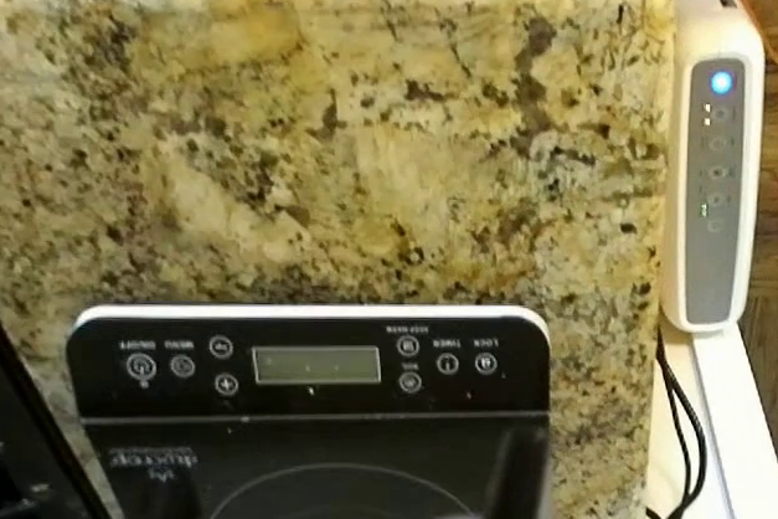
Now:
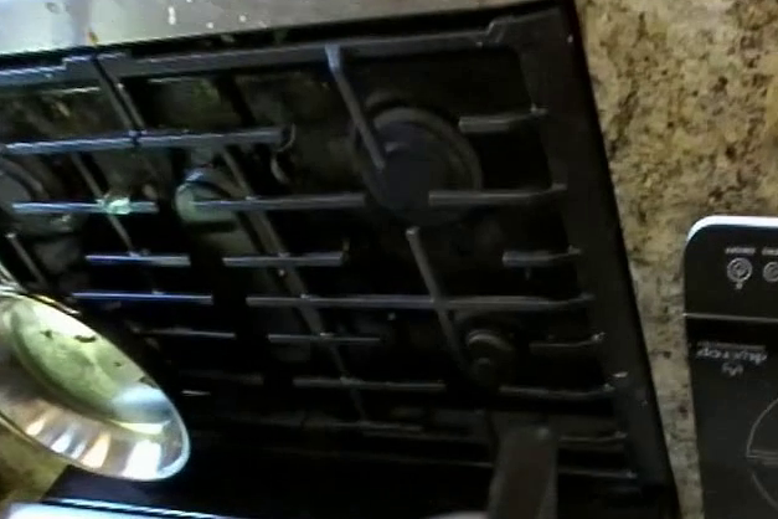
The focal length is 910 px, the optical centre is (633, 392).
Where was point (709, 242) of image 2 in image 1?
[96, 338]
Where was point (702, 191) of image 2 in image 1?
[91, 276]
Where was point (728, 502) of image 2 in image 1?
out of view
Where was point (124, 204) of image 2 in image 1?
out of view
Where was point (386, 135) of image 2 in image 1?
out of view
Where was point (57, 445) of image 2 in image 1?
out of view
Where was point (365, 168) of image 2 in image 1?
out of view
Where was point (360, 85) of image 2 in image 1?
out of view
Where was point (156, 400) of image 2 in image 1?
out of view
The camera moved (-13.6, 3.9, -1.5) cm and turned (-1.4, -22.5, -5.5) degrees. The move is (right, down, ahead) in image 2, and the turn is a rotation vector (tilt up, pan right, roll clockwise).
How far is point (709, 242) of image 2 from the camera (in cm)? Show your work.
Same point in image 1: (96, 338)
Lens distortion: small
Without the rotation = (96, 338) rotated by (1.4, 22.5, 5.5) degrees = (511, 295)
Parallax in x = 511 − 709 = -198 px
Pixels from centre = 511 − 633 = -122 px
Depth = (focal length × move right − pixels from centre × move ahead) / parallax = (910 × (-13.6) − (-122) × (-1.5)) / (-198) = (-12376 − 183) / (-198) = -12559 / (-198) = 63.4 cm
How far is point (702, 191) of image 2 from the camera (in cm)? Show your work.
Same point in image 1: (91, 276)
Lens distortion: small
Without the rotation = (91, 276) rotated by (1.4, 22.5, 5.5) degrees = (511, 241)
Parallax in x = 511 − 702 = -191 px
Pixels from centre = 511 − 633 = -122 px
Depth = (focal length × move right − pixels from centre × move ahead) / parallax = (910 × (-13.6) − (-122) × (-1.5)) / (-191) = (-12376 − 183) / (-191) = -12559 / (-191) = 65.8 cm
